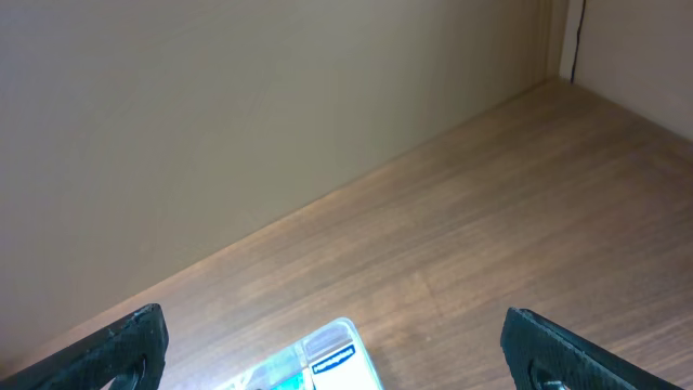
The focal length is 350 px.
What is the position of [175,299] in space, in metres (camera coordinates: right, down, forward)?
(-0.380, 0.240, 0.793)

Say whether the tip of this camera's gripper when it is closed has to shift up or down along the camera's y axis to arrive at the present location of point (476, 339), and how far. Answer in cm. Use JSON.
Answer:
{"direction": "down", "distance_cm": 17.4}

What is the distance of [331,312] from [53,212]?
54.7cm

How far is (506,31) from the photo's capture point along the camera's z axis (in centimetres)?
67.7

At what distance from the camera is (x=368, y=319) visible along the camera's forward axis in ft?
1.91

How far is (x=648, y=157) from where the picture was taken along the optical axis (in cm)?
57.6

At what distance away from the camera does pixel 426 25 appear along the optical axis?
2.038 ft

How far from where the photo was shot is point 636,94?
0.62 meters

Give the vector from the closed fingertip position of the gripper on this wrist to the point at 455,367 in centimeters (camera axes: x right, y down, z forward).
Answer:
(15.6, 20.7, 39.1)

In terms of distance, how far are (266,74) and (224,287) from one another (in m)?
0.46

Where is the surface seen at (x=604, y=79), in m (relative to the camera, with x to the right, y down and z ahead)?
(0.505, -0.220, 0.671)

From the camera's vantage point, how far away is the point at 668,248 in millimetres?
479

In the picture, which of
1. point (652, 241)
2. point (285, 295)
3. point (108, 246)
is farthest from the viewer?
point (108, 246)

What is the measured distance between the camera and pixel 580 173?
1.980 ft

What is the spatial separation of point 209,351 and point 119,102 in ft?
1.54

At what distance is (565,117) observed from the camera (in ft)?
2.29

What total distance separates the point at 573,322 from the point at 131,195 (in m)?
0.76

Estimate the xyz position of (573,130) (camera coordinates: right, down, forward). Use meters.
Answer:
(0.442, -0.121, 0.669)

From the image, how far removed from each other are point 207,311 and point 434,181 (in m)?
0.55

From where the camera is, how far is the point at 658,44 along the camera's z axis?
0.55 metres

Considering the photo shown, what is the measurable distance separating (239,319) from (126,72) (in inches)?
18.75

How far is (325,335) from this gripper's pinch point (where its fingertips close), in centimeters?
45.2

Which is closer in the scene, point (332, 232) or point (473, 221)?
point (473, 221)

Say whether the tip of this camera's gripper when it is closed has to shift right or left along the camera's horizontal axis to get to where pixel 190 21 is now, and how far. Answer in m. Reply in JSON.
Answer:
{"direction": "left", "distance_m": 0.223}

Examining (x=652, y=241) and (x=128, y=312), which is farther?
(x=128, y=312)

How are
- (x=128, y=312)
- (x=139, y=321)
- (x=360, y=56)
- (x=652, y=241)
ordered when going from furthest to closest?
(x=128, y=312) → (x=360, y=56) → (x=652, y=241) → (x=139, y=321)
